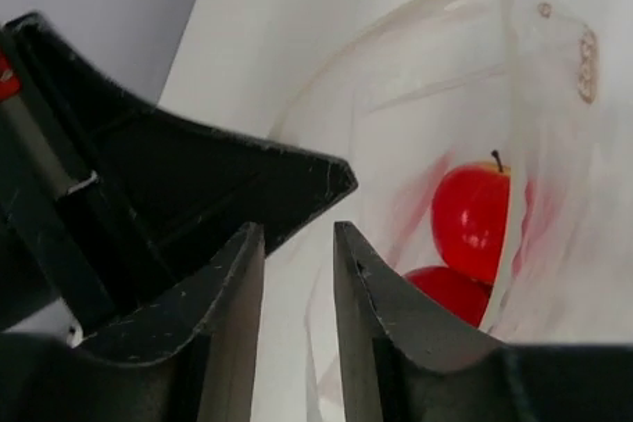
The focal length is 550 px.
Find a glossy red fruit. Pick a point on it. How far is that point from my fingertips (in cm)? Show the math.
Where the fingertips would meet: at (297, 232), depth ≈ 14.9 cm
Glossy red fruit: at (454, 292), depth ≈ 34.9 cm
Forward = object depth - fingertip depth = 34.9 - 14.9 = 20.0 cm
Right of the fingertips ≈ 9.6 cm
Down from the fingertips ≈ 6.6 cm
Total distance = √(forward² + right² + down²) = √(20.0² + 9.6² + 6.6²) = 23.1 cm
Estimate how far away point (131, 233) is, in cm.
15.5
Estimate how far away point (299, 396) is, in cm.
45.9
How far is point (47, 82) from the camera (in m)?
0.151
